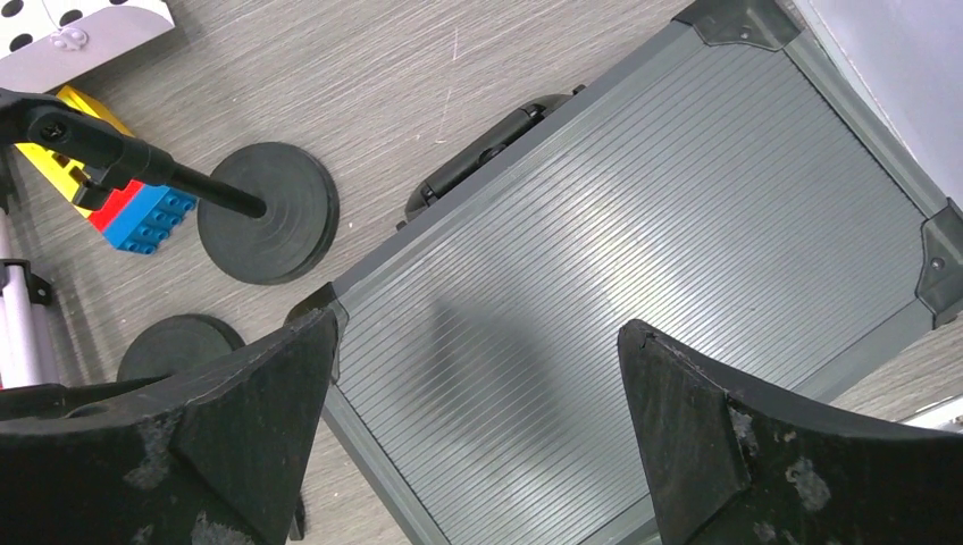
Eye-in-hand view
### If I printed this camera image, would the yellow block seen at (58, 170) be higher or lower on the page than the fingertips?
higher

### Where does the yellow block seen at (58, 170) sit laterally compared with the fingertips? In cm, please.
33.5 cm left

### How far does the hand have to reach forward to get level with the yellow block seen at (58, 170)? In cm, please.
22.5 cm

